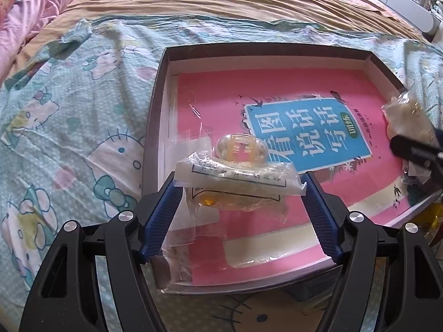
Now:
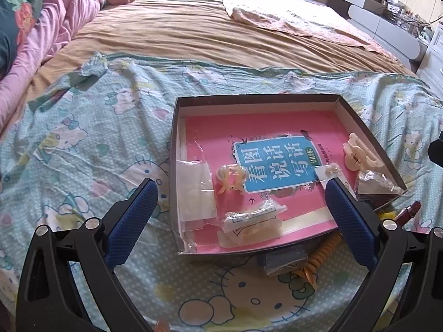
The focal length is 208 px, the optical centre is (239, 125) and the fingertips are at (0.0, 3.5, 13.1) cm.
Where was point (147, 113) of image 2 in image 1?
[129, 73]
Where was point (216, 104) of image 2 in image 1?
[218, 55]
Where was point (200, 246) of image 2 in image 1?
[197, 266]
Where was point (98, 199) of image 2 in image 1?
[61, 193]
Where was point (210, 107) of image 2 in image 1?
[211, 60]
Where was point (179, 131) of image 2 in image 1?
[167, 92]
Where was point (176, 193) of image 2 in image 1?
[159, 182]
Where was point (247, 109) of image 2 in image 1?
[259, 62]
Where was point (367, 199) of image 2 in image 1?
[415, 183]
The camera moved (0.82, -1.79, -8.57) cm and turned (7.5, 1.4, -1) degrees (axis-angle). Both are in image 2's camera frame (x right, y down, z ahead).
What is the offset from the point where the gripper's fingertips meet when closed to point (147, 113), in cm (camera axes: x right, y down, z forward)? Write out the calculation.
Match in image 1: (129, 73)
Lens distortion: too large to triangulate
Depth by eye ≈ 31.5 cm
Right of the camera ≈ -15.0 cm
Down from the camera ≈ -1.9 cm
Offset = (right, down, depth) - fingertips = (-15.0, -1.9, 31.5) - (0.0, 3.5, 13.1) = (-15.0, -5.4, 18.4) cm
Between the fingers? no
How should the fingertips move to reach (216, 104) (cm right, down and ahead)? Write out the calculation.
Match in image 1: (218, 55)
Lens distortion: too large to triangulate
Depth by eye ≈ 32.7 cm
Right of the camera ≈ -3.8 cm
Down from the camera ≈ -3.3 cm
Offset = (right, down, depth) - fingertips = (-3.8, -3.3, 32.7) - (0.0, 3.5, 13.1) = (-3.8, -6.8, 19.6) cm
Between the fingers? no
